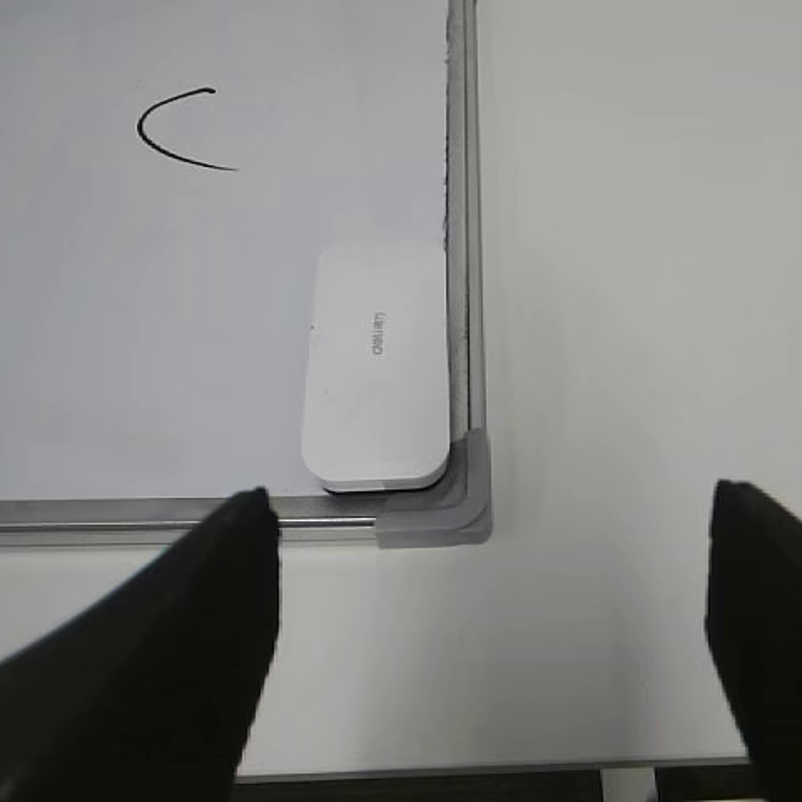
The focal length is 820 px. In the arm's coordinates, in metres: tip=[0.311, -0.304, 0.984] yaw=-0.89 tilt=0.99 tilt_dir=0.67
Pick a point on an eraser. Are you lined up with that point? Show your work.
Eraser: at (376, 366)
Going straight down, the gripper lands at: (468, 747)
Gap right in the image: about -0.043 m
Gap up in the image: about 0.160 m
Image right, in the arm's axes = (cos(yaw), sin(yaw)) = (cos(-0.89), sin(-0.89)) = (0.629, -0.777)
Image up, in the arm's axes = (-sin(yaw), cos(yaw)) = (0.777, 0.629)
Move = gap right * image right + gap up * image up = -0.043 * (0.629, -0.777) + 0.160 * (0.777, 0.629) = (0.097, 0.134) m
Goal = tip + move = (0.311, -0.304) + (0.097, 0.134) = (0.408, -0.170) m
Length of the move = sqrt(0.097^2 + 0.134^2) = 0.165 m
Lined up (within 0.02 m)? 0.165 >= 0.02, so no
